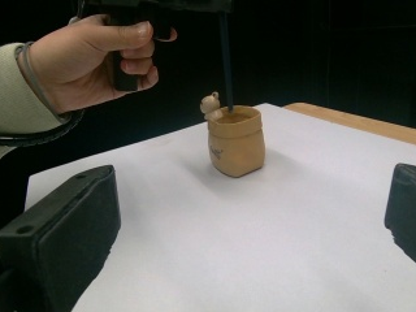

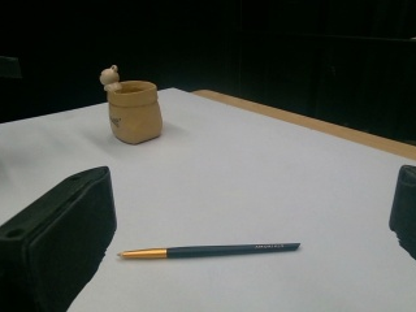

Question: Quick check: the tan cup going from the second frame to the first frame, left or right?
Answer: right

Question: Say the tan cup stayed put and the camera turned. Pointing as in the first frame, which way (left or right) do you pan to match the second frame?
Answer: right

